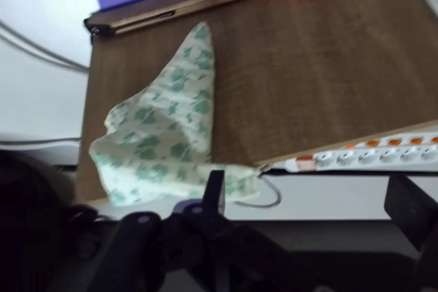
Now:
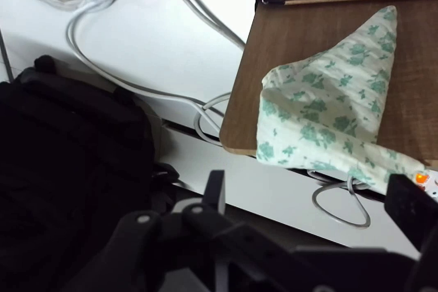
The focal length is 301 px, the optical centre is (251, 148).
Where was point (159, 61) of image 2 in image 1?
[21, 113]
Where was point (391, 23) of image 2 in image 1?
[204, 40]
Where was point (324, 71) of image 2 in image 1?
[153, 103]
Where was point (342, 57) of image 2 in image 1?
[165, 86]
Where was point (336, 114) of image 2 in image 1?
[171, 144]
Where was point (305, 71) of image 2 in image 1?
[136, 107]
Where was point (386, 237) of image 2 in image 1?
[303, 202]
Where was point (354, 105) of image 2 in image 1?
[184, 130]
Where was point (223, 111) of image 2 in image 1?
hidden
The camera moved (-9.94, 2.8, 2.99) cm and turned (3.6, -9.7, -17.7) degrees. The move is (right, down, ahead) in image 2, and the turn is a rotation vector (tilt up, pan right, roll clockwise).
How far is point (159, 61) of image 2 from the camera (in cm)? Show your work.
Same point in image 1: (21, 113)
Lens distortion: small
With the camera's turn undone = (21, 113) rotated by (-3.6, 9.7, 17.7) degrees = (110, 81)
Disparity in x = 110 - 159 = -49 px
Pixels from centre = 110 - 251 = -141 px
Depth = (focal length * move right - pixels from centre * move ahead) / disparity = (301 * (-9.94) - (-141) * 2.99) / (-49) = (-2991.94 - (-421.59)) / (-49) = -2570.35 / (-49) = 52.5 cm
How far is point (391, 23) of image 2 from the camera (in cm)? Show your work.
Same point in image 1: (204, 40)
Lens distortion: small
With the camera's turn undone = (204, 40) rotated by (-3.6, 9.7, 17.7) degrees = (286, 60)
Disparity in x = 286 - 391 = -105 px
Pixels from centre = 286 - 251 = 35 px
Depth = (focal length * move right - pixels from centre * move ahead) / disparity = (301 * (-9.94) - 35 * 2.99) / (-105) = (-2991.94 - 104.65) / (-105) = -3096.59 / (-105) = 29.5 cm
